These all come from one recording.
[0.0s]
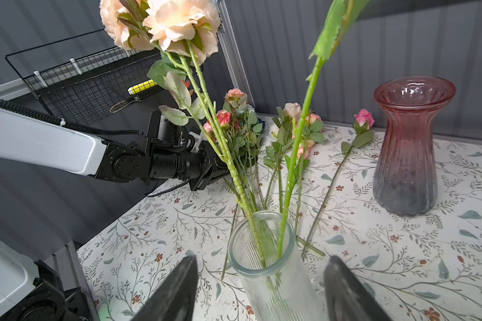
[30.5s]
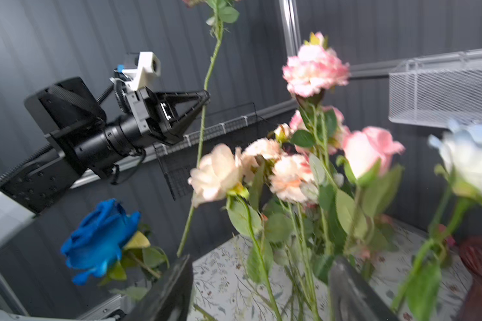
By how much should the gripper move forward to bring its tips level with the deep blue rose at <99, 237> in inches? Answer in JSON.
{"result_in": 2.9}

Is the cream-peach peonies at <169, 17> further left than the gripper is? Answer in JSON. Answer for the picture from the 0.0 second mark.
{"result": true}

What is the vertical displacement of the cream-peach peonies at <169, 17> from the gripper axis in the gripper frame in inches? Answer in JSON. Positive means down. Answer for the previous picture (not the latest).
{"down_in": -3.7}

